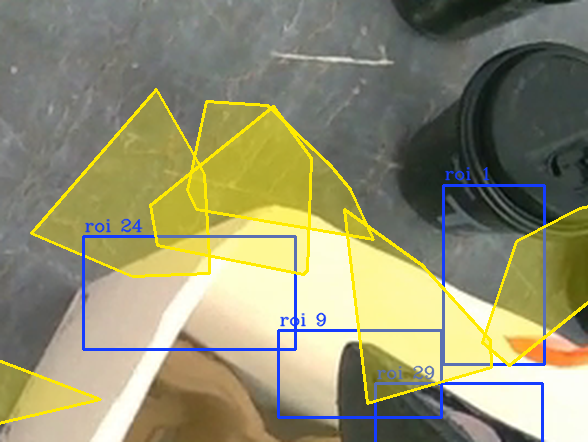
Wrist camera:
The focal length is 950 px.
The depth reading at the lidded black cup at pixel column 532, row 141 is 445 millimetres.
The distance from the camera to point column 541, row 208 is 437 millimetres.
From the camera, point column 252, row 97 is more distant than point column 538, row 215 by 67 millimetres.
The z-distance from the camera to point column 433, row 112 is 545 millimetres.
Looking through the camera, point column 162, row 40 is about 495 millimetres away.
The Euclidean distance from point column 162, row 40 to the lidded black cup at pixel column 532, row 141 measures 188 millimetres.
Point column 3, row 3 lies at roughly 467 millimetres from the camera.
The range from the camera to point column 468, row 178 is 446 millimetres.
